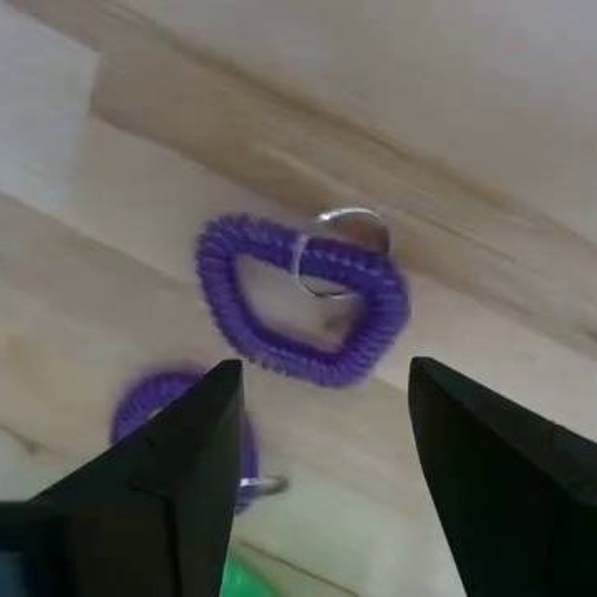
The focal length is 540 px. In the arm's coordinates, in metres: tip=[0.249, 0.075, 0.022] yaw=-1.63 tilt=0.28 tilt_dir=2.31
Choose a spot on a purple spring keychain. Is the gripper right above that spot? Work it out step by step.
Purple spring keychain: pixel (339, 262)
Spot straight below the gripper: (353, 311)
Gap right in the picture ~ -0.003 m
Gap up in the picture ~ 0.015 m
Picture right, in the arm's axes = (cos(yaw), sin(yaw)) = (cos(-1.63), sin(-1.63)) = (-0.059, -0.998)
Picture up, in the arm's axes = (-sin(yaw), cos(yaw)) = (0.998, -0.059)
Move = gap right * picture right + gap up * picture up = -0.003 * (-0.059, -0.998) + 0.015 * (0.998, -0.059) = (0.015, 0.002) m
Target = tip + move = (0.249, 0.075) + (0.015, 0.002) = (0.264, 0.077) m
Distance to move = sqrt(0.015**2 + 0.002**2) = 0.015 m
Lined up (within 0.02 m)? 0.015 < 0.02, so yes
